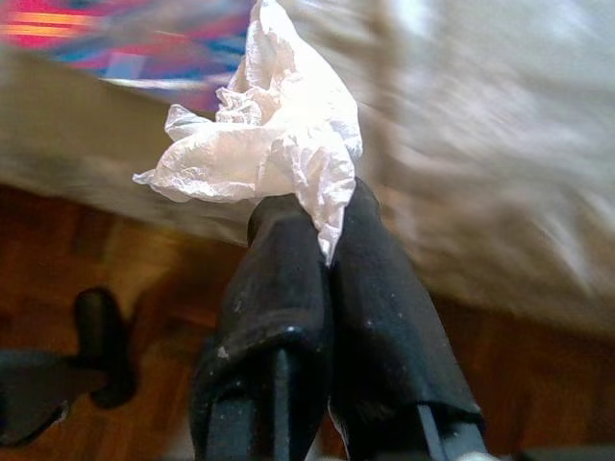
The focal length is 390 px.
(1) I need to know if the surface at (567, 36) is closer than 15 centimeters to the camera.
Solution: no
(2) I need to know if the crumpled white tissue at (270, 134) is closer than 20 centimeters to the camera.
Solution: yes
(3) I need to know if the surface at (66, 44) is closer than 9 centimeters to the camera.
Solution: no
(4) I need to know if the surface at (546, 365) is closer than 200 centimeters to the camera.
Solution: yes
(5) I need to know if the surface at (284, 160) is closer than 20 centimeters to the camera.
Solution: yes
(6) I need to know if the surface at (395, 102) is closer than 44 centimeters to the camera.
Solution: yes
